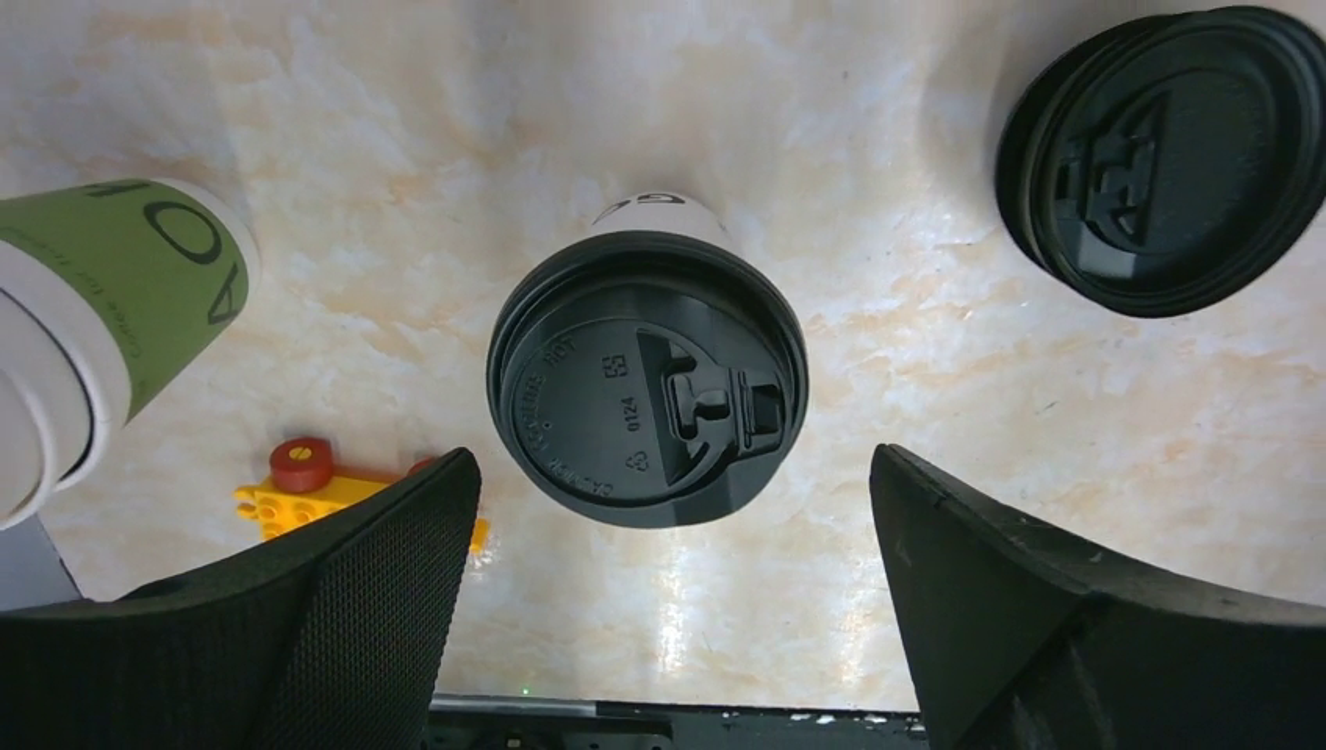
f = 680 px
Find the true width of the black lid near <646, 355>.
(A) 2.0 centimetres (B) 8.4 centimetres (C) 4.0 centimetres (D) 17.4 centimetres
B
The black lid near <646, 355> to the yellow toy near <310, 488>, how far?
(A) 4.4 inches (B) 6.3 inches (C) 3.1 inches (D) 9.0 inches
D
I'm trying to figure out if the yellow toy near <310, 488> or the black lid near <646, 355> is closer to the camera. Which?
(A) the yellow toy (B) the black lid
B
